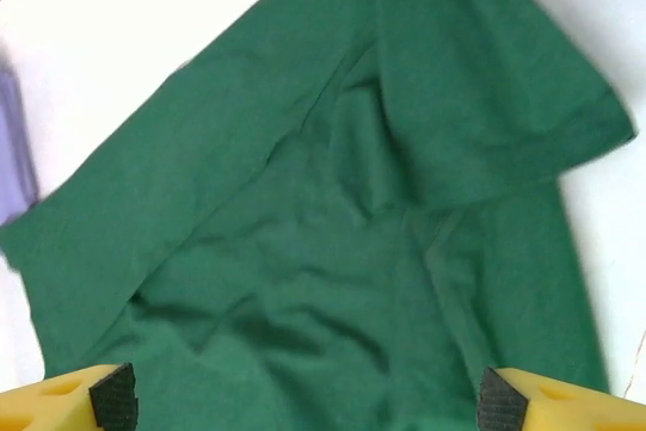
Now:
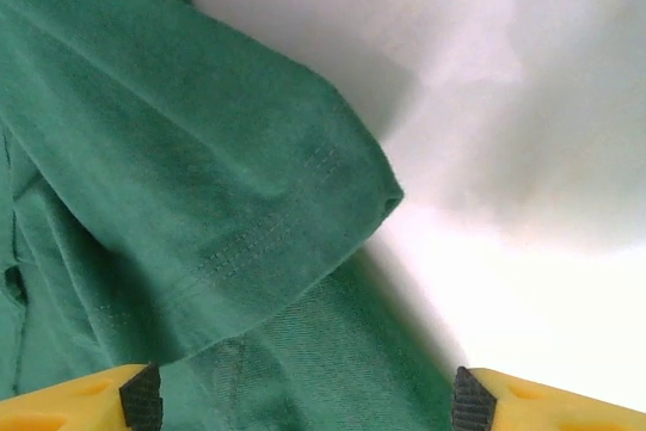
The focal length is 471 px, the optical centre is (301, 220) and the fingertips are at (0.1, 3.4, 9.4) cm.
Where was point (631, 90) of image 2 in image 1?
out of view
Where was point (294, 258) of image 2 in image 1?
[540, 164]
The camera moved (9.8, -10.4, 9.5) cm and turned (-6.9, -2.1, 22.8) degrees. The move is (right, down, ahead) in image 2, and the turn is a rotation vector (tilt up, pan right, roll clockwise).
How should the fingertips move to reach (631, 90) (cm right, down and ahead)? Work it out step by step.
Same point in image 1: out of view, so can't triangulate
Estimated depth ≈ 9.2 cm
Right of the camera = (x - centre x) · depth / focal length = (631 - 301) · 9.2 / 471 = 6.4 cm
Down from the camera = (y - centre y) · depth / focal length = (90 - 220) · 9.2 / 471 = -2.5 cm
Offset = (right, down, depth) - fingertips = (6.4, -2.5, 9.2) - (0.1, 3.4, 9.4) = (6.3, -5.9, -0.2) cm
Would the fingertips close on that exact spot? no
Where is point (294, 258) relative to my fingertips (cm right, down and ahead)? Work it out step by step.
Same point in image 1: (540, 164)
Lens distortion: small
Without the rotation = (540, 164) rotated by (6.9, 2.1, -22.8) degrees = (516, 8)
Disparity in y = 8 - 258 = -250 px
Pixels from centre = 8 - 220 = -212 px
Depth = (focal length · move down - pixels from centre · move ahead) / disparity = (471 · (-10.4) - (-212) · 9.5) / (-250) = (-4898.4 - (-2014)) / (-250) = -2884.4 / (-250) = 11.5 cm
Right of the camera = (x - centre x) · depth / focal length = (294 - 301) · 11.5 / 471 = -0.2 cm
Down from the camera = (y - centre y) · depth / focal length = (258 - 220) · 11.5 / 471 = 0.9 cm
Offset = (right, down, depth) - fingertips = (-0.2, 0.9, 11.5) - (0.1, 3.4, 9.4) = (-0.3, -2.5, 2.1) cm
Would the fingertips close on that exact spot? no
